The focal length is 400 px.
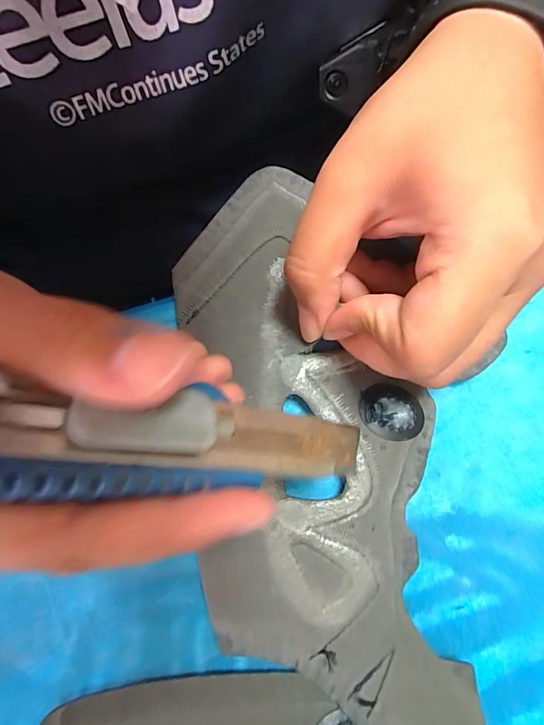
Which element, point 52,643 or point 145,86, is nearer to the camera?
point 52,643

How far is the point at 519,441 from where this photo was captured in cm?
15.1

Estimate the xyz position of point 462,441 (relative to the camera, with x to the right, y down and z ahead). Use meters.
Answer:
(0.072, 0.030, 0.151)

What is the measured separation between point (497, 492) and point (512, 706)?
0.075 meters

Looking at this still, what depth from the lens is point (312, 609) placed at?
136 millimetres

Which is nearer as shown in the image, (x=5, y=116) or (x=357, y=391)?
(x=357, y=391)

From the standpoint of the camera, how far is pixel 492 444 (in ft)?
0.493

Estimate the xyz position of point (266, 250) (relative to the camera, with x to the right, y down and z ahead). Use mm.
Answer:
(-2, -45, 161)

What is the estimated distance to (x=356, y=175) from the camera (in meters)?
0.116

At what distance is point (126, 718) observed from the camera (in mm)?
129

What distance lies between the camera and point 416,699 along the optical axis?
0.132 m

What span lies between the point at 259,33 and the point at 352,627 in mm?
237

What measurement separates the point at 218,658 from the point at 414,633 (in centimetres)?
6.9

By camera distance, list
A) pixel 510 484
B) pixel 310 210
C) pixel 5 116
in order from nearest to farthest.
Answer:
1. pixel 310 210
2. pixel 510 484
3. pixel 5 116

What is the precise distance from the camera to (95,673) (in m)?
0.139

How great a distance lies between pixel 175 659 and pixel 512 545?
12.8 centimetres

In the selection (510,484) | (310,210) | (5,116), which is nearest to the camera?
(310,210)

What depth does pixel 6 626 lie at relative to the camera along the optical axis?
139 mm

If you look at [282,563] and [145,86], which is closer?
[282,563]

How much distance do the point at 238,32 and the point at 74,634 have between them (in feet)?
0.787

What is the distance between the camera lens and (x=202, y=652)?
0.462ft

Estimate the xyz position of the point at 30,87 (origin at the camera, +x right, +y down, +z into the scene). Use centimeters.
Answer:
(-9.9, -11.3, 16.3)
